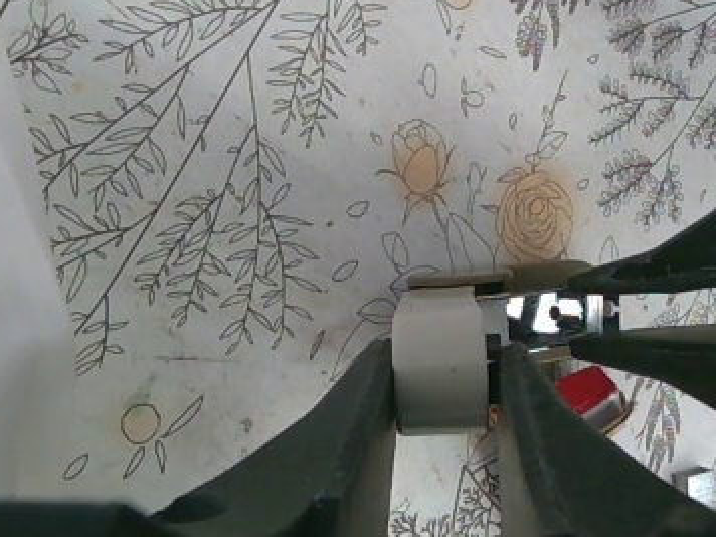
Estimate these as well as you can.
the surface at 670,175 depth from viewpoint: 9.3 inches.
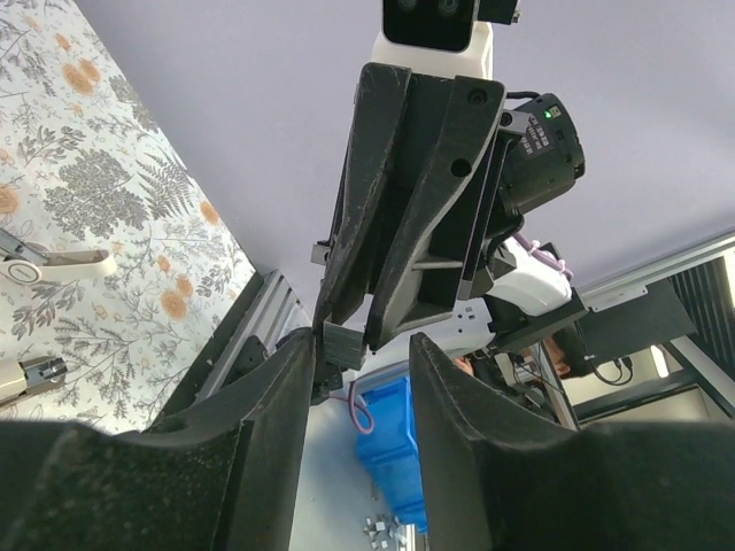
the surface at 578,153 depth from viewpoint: 10.1 inches.
